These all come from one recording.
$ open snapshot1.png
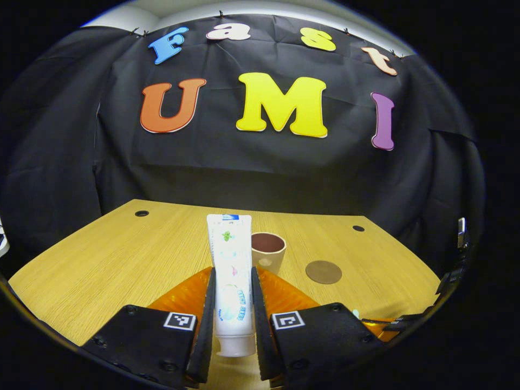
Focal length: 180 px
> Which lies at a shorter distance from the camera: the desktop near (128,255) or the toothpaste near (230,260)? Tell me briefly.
the toothpaste
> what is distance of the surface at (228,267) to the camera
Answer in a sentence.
It's about 0.126 m away.
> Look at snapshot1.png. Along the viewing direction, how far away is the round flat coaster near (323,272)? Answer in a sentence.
Its depth is about 0.319 m.
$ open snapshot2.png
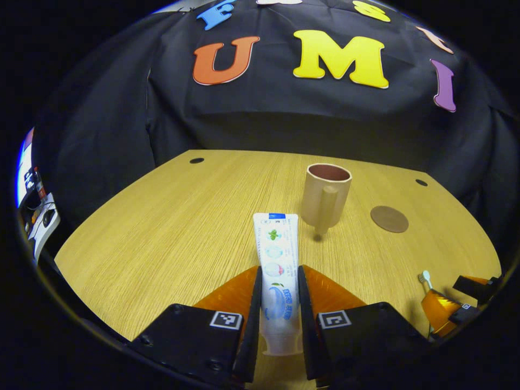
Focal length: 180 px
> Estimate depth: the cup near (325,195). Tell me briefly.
Roughly 0.198 m from the viewpoint.
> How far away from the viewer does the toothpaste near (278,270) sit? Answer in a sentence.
I'd say 0.127 m.
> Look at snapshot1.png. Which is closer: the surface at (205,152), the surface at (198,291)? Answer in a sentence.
That would be the surface at (198,291).
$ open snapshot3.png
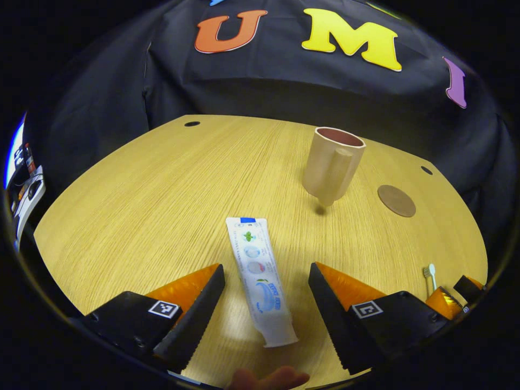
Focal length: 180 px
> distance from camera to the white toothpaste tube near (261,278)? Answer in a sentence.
I'd say 0.132 m.
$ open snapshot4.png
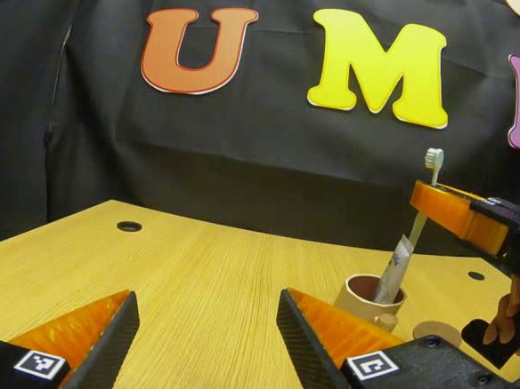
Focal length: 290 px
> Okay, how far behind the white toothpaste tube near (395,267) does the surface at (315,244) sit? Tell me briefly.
Roughly 0.357 m farther from the camera.
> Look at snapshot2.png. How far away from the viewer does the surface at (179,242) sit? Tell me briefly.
Depth: 0.236 m.
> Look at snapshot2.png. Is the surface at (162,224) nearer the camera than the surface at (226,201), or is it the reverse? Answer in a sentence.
The surface at (162,224) is closer.
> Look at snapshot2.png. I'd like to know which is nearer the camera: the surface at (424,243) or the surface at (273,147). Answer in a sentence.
That's the surface at (424,243).
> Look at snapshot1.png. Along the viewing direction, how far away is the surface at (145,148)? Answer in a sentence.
The depth is 0.570 m.
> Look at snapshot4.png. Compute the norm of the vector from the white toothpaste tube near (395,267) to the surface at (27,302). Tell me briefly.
Looks like 0.387 m.
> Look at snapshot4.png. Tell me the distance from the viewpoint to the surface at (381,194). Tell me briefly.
0.628 m or so.
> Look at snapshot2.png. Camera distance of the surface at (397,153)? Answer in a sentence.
I'd say 0.490 m.
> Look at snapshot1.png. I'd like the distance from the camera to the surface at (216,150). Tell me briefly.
Close to 0.599 m.
